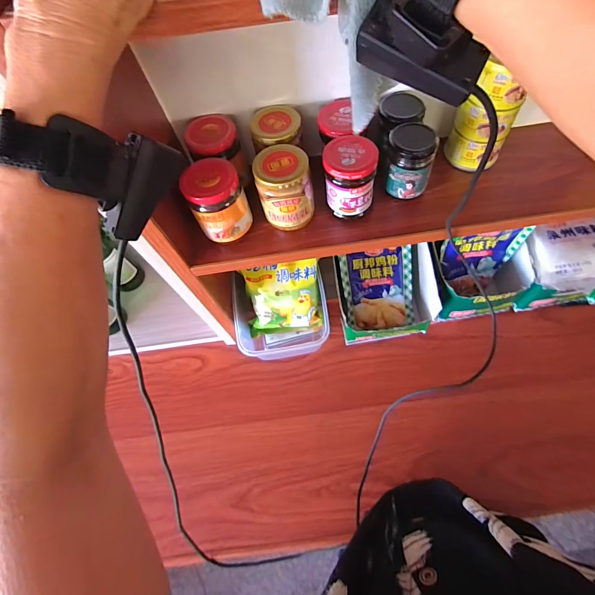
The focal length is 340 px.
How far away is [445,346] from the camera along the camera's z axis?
2.105ft

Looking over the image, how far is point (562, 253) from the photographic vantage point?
0.53m

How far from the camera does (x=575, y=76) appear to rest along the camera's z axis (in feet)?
0.40

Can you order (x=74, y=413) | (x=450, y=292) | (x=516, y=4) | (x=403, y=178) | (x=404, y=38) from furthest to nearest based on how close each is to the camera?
(x=450, y=292)
(x=403, y=178)
(x=74, y=413)
(x=404, y=38)
(x=516, y=4)

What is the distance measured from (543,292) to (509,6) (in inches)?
22.68

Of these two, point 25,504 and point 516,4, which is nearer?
point 516,4

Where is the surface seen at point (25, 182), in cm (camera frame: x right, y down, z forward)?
(-13.2, -5.7, 17.2)

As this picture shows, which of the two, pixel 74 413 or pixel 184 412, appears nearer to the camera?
pixel 74 413

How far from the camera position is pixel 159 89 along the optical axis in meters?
0.40

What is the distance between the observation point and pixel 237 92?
0.42 m

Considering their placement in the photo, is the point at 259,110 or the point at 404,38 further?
the point at 259,110

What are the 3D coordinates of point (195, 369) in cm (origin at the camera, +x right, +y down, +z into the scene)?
(-19.6, 13.7, 69.0)

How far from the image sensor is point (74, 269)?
0.622ft

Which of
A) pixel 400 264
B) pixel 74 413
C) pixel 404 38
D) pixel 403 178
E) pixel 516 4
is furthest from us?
pixel 400 264

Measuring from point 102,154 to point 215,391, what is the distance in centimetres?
54.2

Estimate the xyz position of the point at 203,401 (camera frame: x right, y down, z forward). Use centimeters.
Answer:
(-17.2, 19.2, 65.9)

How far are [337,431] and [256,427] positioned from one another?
0.473ft

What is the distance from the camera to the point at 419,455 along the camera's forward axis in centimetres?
58.8

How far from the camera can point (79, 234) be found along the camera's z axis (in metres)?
0.19

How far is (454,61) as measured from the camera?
0.17 m

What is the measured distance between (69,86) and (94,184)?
1.87 inches

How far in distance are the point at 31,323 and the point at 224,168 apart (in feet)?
0.86

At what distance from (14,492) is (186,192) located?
29.3cm
